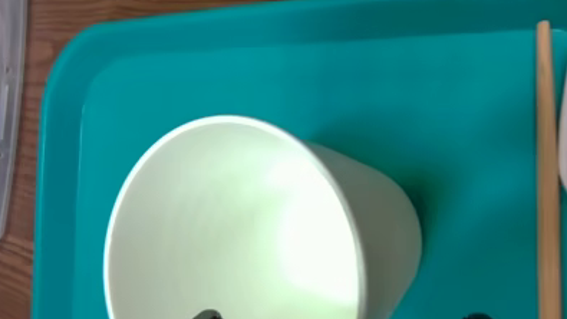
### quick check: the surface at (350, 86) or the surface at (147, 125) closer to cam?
the surface at (350, 86)

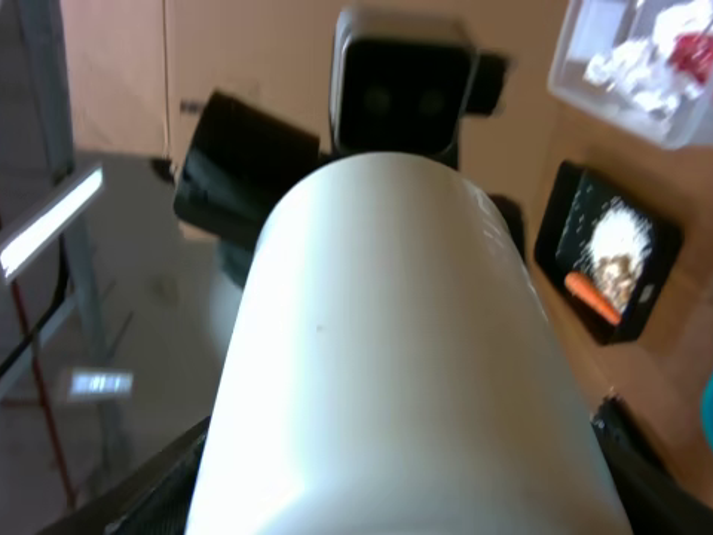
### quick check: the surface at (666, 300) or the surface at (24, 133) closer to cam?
the surface at (666, 300)

